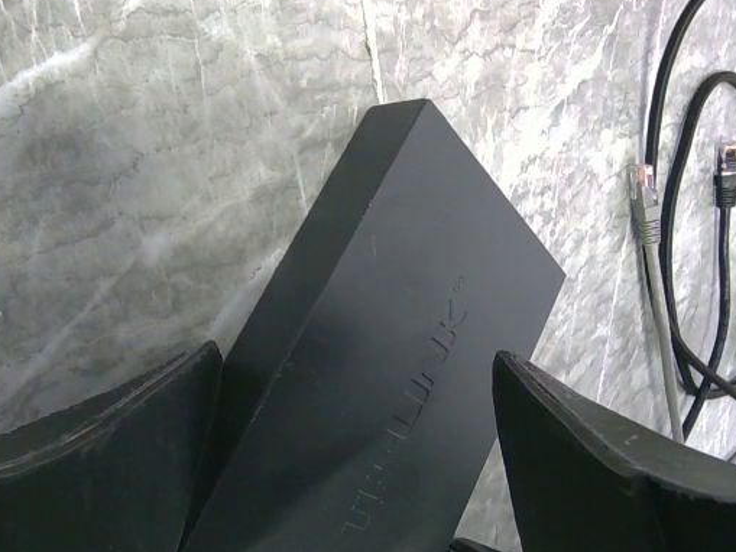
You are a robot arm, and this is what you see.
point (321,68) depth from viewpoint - 16.6 centimetres
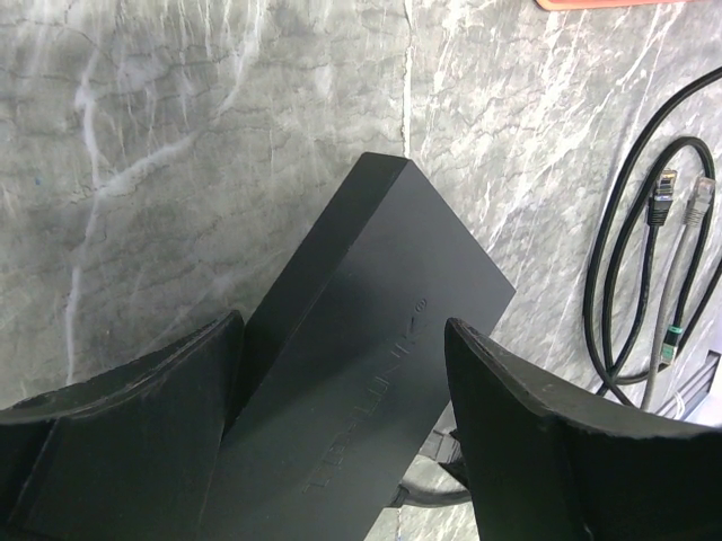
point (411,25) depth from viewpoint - 16.0 centimetres
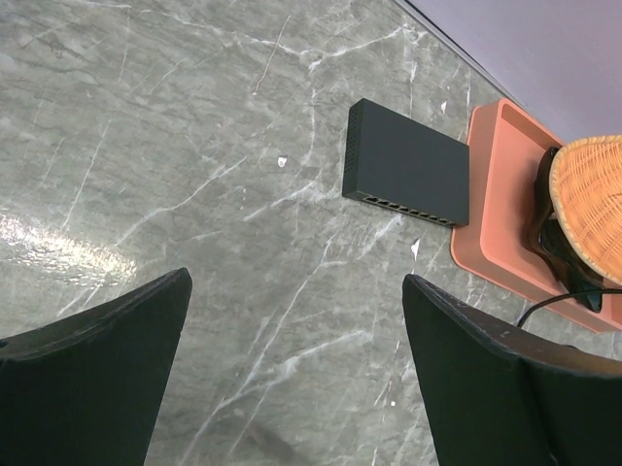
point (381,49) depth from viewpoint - 44.3 centimetres
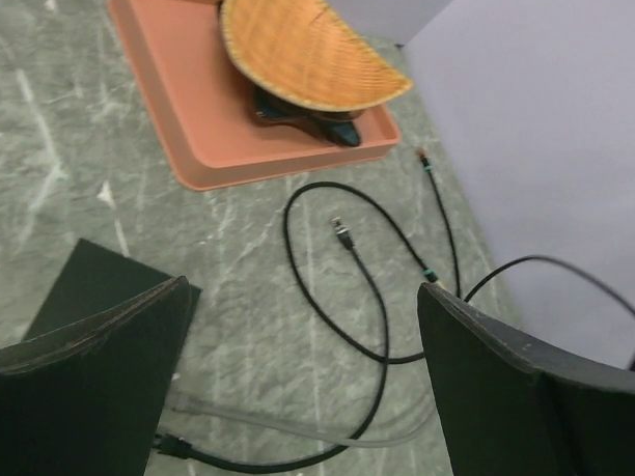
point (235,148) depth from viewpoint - 42.5 centimetres
